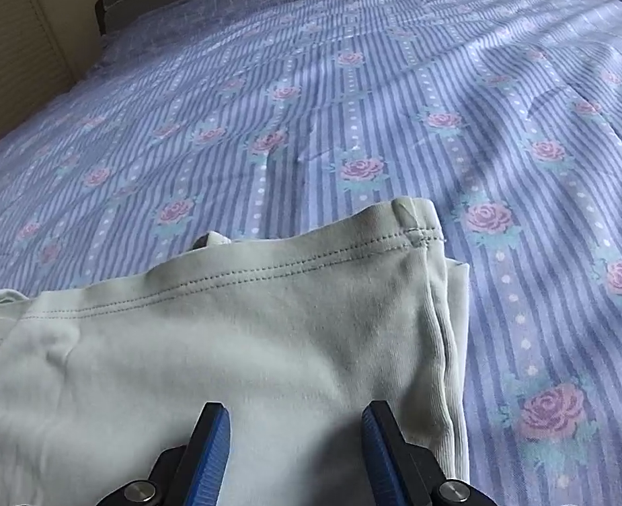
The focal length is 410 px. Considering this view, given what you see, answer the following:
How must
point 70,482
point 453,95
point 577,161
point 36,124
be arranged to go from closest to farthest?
1. point 70,482
2. point 577,161
3. point 453,95
4. point 36,124

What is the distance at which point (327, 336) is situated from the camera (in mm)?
134

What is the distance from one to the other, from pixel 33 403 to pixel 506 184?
0.238 m

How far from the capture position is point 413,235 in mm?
143

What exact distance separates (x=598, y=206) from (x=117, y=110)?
1.608 ft

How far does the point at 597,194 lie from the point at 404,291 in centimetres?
11.4

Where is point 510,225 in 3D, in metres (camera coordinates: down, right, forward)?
(-0.013, 0.082, 0.157)

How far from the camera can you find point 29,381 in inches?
6.17

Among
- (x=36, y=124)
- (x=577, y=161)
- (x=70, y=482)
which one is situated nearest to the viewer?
(x=70, y=482)

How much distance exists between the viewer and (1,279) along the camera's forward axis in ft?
0.802

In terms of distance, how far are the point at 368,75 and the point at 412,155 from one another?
4.95 inches

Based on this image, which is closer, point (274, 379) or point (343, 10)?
point (274, 379)

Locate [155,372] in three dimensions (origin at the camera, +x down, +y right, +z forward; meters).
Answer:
(0.043, -0.058, 0.141)

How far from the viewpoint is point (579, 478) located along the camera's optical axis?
8.3cm

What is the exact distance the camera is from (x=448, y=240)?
0.521 ft

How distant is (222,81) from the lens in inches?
14.23

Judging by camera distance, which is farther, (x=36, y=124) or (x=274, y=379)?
(x=36, y=124)

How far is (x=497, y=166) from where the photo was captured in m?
0.184

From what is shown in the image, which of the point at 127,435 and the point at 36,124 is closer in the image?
the point at 127,435

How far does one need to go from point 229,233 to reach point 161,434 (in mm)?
101

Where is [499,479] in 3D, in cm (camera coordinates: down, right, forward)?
(6.0, 5.2, 9.2)

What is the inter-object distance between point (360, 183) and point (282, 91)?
148 mm

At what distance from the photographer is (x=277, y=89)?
0.306 meters
